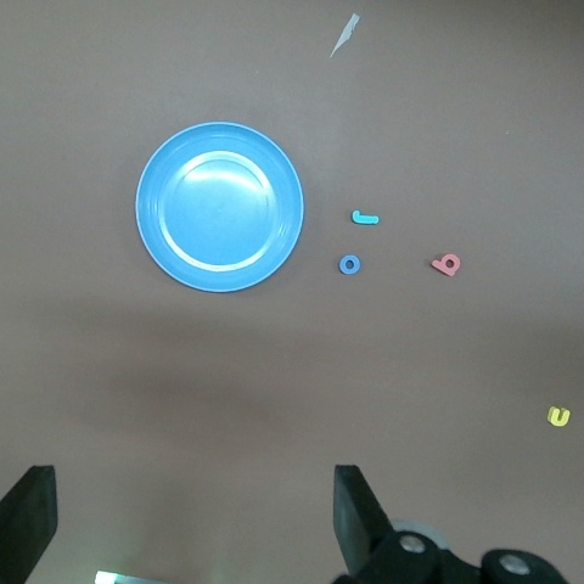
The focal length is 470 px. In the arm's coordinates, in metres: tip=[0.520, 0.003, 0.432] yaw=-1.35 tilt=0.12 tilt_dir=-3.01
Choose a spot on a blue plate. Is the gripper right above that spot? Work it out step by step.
Blue plate: pixel (219, 207)
Going straight down, the gripper lands at: (221, 277)
Gap right in the picture ≈ -0.001 m
Gap up in the picture ≈ 0.084 m
Picture right, in the arm's axes = (cos(yaw), sin(yaw)) = (cos(-1.35), sin(-1.35)) = (0.219, -0.976)
Picture up, in the arm's axes = (-sin(yaw), cos(yaw)) = (0.976, 0.219)
Move = gap right · picture right + gap up · picture up = -0.001 · (0.219, -0.976) + 0.084 · (0.976, 0.219) = (0.082, 0.019) m
Target = tip + move = (0.520, 0.003) + (0.082, 0.019) = (0.602, 0.022) m
Length of the move = √(0.082² + 0.019²) = 0.084 m
Lined up (within 0.02 m)? 0.084 ≥ 0.02, so no
